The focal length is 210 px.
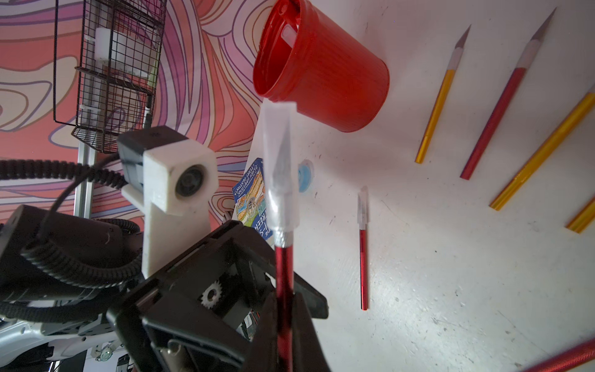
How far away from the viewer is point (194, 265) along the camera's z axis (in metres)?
0.137

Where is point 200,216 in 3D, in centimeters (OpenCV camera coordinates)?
(-6.3, 2.1, 15.2)

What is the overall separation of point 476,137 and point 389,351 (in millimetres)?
235

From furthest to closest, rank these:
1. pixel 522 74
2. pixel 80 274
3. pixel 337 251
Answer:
pixel 337 251
pixel 522 74
pixel 80 274

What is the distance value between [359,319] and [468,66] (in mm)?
300

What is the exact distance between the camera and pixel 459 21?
0.224 metres

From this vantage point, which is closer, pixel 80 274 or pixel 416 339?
pixel 80 274

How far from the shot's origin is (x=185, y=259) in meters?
0.144

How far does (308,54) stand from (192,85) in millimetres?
467

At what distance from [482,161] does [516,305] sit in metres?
0.115

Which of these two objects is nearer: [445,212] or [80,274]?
[80,274]

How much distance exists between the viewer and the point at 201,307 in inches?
4.62

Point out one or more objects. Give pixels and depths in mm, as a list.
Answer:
- red carving knife (285, 274): 95 mm

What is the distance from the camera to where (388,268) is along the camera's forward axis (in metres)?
0.254

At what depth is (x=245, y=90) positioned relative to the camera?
0.626m

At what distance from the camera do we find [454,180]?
211 millimetres

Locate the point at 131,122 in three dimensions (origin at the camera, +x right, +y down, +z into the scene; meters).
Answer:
(-0.369, -0.139, 0.495)

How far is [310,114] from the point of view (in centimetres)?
27.6
